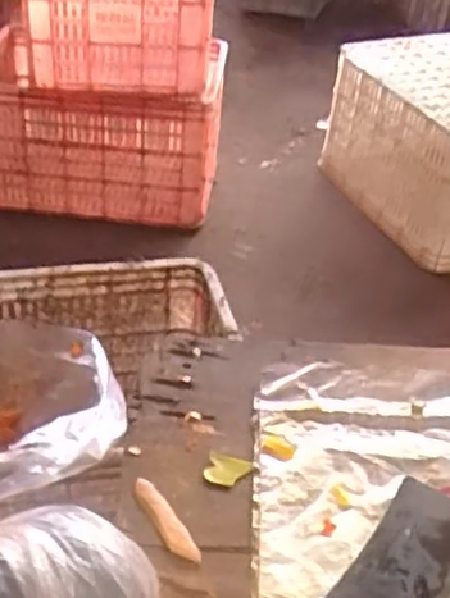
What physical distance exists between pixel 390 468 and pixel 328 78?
161.6cm

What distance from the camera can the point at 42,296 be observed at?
41.60 inches

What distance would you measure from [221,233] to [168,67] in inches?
14.54

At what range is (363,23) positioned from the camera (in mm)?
2592

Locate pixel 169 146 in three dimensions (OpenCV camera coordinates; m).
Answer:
(-0.107, -0.292, 1.528)

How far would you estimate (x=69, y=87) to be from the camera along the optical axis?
146.3 cm

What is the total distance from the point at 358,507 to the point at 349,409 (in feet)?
0.365

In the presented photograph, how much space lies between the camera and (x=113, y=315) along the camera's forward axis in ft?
3.613

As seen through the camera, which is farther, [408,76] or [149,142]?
[408,76]

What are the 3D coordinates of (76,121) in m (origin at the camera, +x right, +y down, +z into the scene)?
(-0.284, -0.339, 1.506)

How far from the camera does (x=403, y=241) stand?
1643mm

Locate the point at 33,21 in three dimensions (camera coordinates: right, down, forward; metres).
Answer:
(-0.337, -0.489, 1.394)

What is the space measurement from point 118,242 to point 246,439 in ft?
3.322

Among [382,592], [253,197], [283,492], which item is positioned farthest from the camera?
[253,197]

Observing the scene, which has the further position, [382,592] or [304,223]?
[304,223]

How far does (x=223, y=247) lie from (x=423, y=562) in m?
1.070

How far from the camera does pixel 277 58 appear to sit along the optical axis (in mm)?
2318

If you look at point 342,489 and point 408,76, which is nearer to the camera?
point 342,489

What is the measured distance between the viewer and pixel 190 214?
64.26 inches

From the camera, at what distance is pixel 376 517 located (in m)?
0.661

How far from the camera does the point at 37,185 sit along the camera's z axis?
1.608m

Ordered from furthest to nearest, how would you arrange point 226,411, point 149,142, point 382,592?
point 149,142 > point 226,411 > point 382,592

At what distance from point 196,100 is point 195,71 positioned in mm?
57
